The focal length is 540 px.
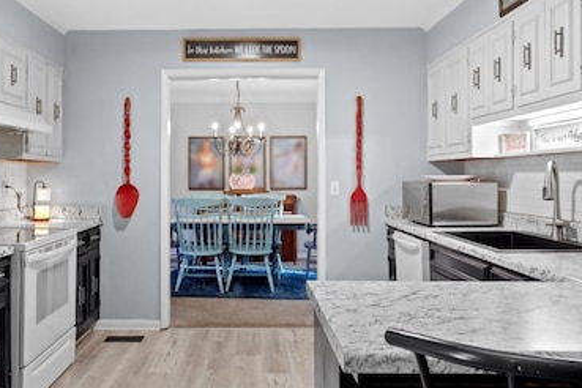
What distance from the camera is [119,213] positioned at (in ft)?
13.7

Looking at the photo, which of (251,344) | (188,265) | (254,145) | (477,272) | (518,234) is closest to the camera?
(477,272)

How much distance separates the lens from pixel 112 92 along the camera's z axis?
4167 mm

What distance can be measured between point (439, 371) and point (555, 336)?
256 millimetres

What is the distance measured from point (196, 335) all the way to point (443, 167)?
2.31 meters

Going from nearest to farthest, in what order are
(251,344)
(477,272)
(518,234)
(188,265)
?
(477,272), (518,234), (251,344), (188,265)

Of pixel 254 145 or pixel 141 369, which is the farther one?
pixel 254 145

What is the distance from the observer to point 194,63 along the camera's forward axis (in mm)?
4183

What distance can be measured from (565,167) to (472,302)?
1957mm

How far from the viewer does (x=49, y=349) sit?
2984mm

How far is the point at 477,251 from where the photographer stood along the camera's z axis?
8.36 ft

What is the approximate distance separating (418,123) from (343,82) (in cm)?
68

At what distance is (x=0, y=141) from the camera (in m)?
3.23

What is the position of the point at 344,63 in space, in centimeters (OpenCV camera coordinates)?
(42, -104, 427)

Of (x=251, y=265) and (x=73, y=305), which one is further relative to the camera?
(x=251, y=265)

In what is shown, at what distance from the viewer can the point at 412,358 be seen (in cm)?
98

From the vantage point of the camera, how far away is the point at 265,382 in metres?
3.20

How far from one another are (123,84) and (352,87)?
1827 mm

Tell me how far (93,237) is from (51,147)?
751 mm

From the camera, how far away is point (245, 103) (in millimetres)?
8160

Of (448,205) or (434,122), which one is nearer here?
(448,205)

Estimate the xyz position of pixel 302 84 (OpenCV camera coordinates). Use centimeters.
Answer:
(14, -149, 726)

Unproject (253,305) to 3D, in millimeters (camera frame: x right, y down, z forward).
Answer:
(-357, 1007, 4977)
